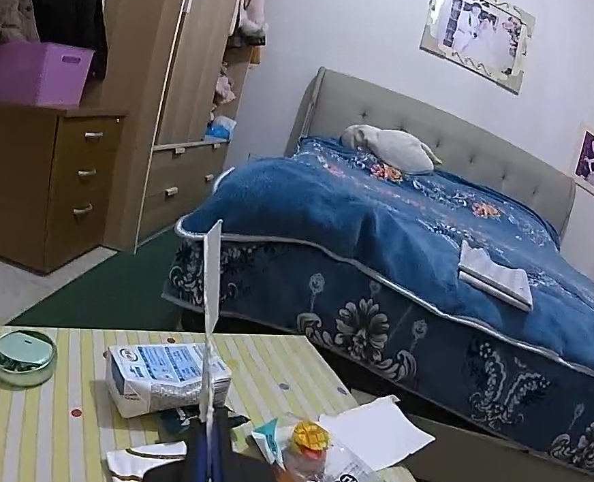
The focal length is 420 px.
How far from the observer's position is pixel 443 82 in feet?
8.302

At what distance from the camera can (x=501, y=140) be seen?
8.238 feet

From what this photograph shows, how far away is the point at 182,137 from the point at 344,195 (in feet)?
4.520

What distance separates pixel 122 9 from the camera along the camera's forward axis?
4.509 ft

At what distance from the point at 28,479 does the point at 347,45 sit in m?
2.776

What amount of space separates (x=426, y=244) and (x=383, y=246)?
105 millimetres

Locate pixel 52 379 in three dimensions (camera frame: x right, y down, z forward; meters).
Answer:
(-0.230, 0.126, 0.334)

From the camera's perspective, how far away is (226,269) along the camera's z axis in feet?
2.230

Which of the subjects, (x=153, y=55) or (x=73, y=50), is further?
(x=153, y=55)

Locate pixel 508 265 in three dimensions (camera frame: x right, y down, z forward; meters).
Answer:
(0.514, 0.032, 0.925)

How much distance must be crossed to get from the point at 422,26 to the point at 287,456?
2.825 m

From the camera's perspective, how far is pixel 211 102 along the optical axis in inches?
81.23

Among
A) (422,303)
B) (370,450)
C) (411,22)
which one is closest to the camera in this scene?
(370,450)

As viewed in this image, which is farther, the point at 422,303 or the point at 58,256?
the point at 58,256

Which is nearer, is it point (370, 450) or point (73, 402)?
point (73, 402)

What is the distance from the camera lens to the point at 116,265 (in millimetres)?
1527

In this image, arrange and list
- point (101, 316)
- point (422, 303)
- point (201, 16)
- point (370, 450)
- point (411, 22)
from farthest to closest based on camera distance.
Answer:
point (411, 22), point (201, 16), point (101, 316), point (422, 303), point (370, 450)

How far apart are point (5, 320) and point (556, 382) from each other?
138.7cm

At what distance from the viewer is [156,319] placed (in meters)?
1.267

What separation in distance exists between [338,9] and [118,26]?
1.584 meters

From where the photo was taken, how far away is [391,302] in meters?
0.652

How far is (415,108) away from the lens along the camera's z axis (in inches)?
98.70

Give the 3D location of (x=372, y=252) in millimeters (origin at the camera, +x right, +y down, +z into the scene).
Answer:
(116, 14, 636)
